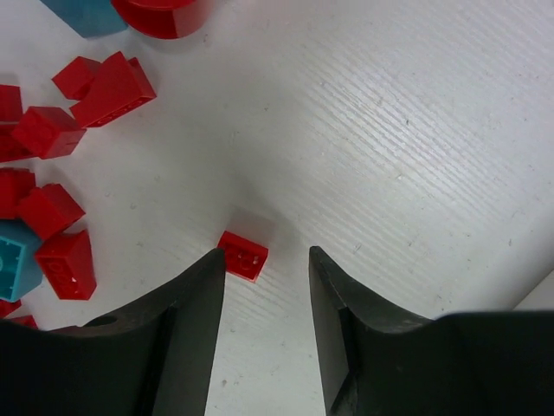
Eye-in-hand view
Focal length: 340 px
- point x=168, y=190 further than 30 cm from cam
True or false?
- False
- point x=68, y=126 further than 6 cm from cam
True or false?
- True
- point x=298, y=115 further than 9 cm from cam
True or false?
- True
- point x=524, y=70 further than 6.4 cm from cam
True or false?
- True
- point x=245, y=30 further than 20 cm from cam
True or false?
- False
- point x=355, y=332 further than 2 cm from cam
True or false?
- True
